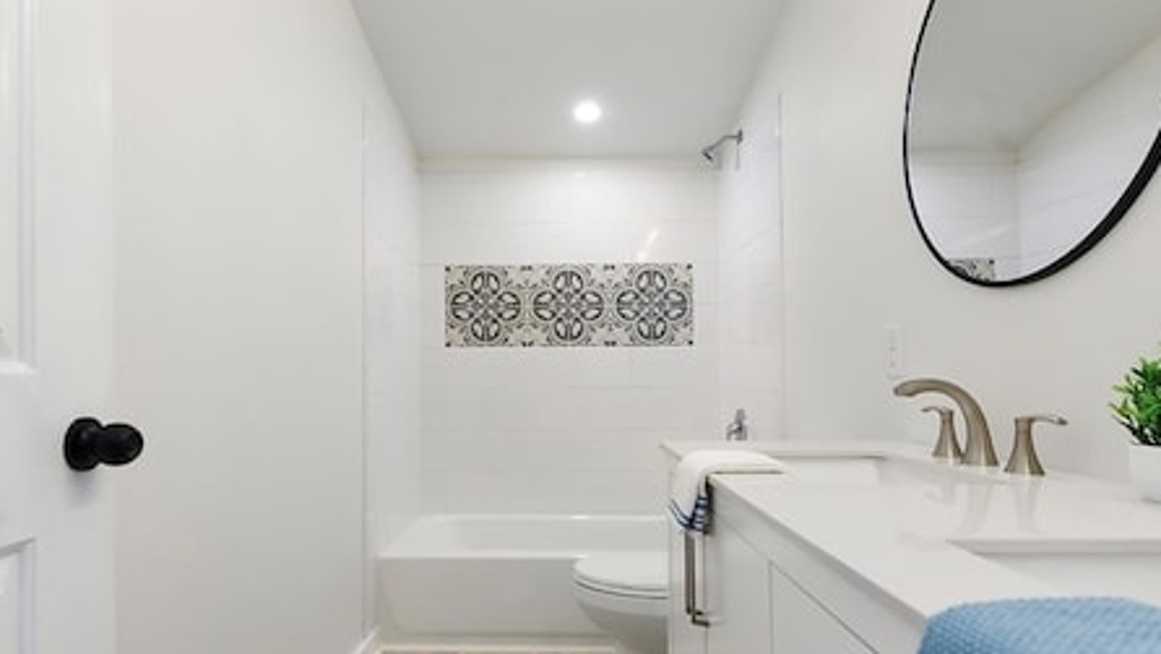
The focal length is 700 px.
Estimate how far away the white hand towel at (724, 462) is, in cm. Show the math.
Endpoints: (675, 526), (767, 454)
Real size ≈ 19.8 cm
Size in pixels = √((767 − 675)² + (526 − 454)²) = 117 px
Distance = focal length × real size ÷ size in pixels = 700 × 19.8 ÷ 117 = 118.5 cm
